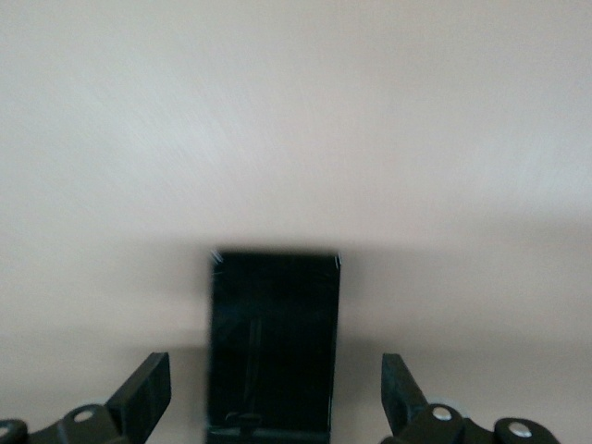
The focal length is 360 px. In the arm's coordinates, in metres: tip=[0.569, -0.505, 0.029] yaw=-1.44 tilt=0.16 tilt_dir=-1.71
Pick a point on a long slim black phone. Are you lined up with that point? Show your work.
Long slim black phone: at (273, 343)
Spot straight below the gripper: (273, 345)
Error right in the picture ≈ 0.000 m
Error up in the picture ≈ 0.001 m
Picture right, in the arm's axes = (cos(yaw), sin(yaw)) = (cos(-1.44), sin(-1.44)) = (0.130, -0.991)
Picture up, in the arm's axes = (-sin(yaw), cos(yaw)) = (0.991, 0.130)
Move = error right × picture right + error up × picture up = 0.000 × (0.130, -0.991) + 0.001 × (0.991, 0.130) = (0.001, 0.000) m
New position = tip + move = (0.569, -0.505) + (0.001, 0.000) = (0.570, -0.505) m
Distance to move = √(0.001² + 0.000²) = 0.001 m
Lined up (within 0.02 m)? 0.001 < 0.02, so yes
